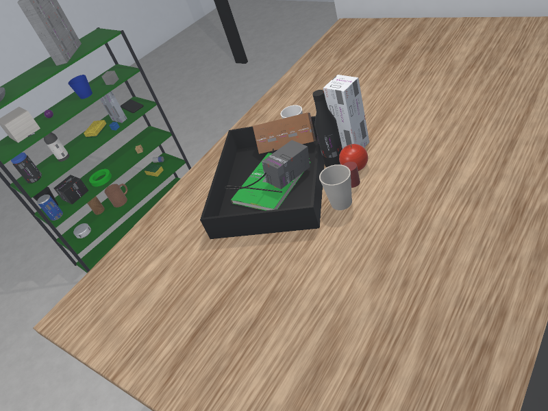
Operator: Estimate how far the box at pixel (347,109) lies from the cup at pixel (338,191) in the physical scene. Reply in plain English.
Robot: The straight-line distance between the cup at pixel (338,191) and the box at pixel (347,109) is 0.24m.
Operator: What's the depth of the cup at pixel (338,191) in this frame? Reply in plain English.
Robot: The z-distance from the camera to the cup at pixel (338,191) is 1.18m.
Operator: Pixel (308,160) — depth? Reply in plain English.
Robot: Pixel (308,160) lies at roughly 1.36m from the camera.
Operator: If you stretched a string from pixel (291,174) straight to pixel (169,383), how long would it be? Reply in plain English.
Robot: distance from pixel (291,174) to pixel (169,383) is roughly 0.62m
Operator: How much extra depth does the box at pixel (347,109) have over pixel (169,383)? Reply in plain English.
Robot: Seen from the camera, the box at pixel (347,109) lies further off than pixel (169,383) by about 0.27m.
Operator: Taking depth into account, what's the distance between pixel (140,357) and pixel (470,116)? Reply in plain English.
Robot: Straight-line distance, pixel (140,357) to pixel (470,116): 1.09m.
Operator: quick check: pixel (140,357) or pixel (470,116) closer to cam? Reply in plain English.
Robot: Of pixel (140,357) and pixel (470,116), the one in front from the camera's view is pixel (140,357).
